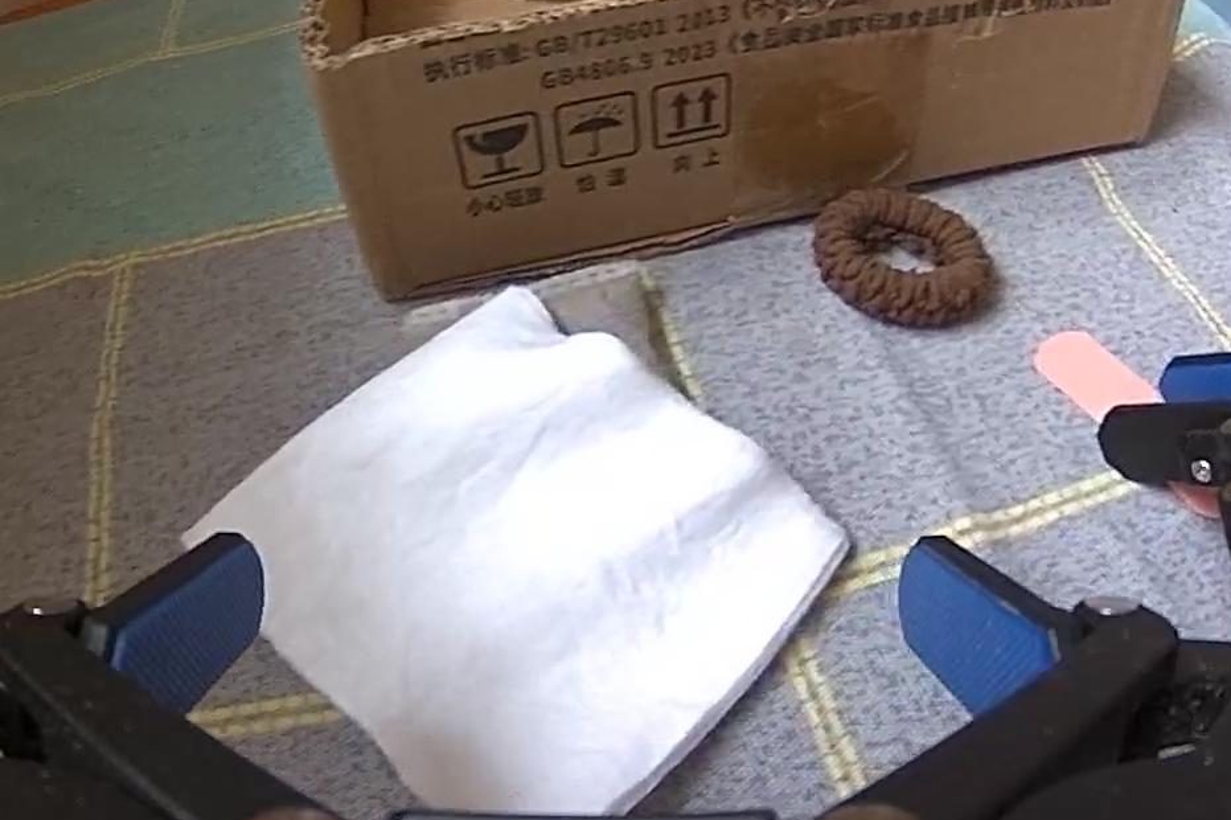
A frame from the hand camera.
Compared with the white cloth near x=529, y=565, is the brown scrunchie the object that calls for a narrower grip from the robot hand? Yes.
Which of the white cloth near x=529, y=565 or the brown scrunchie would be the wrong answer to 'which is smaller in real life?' The white cloth.
